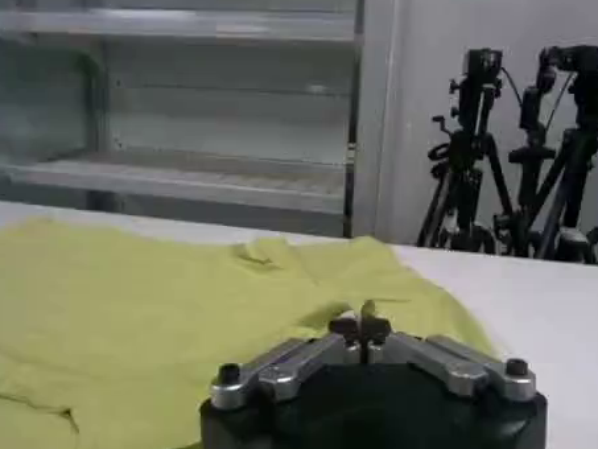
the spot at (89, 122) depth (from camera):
147.8 cm
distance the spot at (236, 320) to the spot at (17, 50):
122.5 cm
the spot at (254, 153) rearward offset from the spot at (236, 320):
103.8 cm
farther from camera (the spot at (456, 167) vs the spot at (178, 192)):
The spot at (178, 192)
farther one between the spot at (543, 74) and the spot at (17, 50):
The spot at (17, 50)
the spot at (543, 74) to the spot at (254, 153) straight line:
82.7 cm
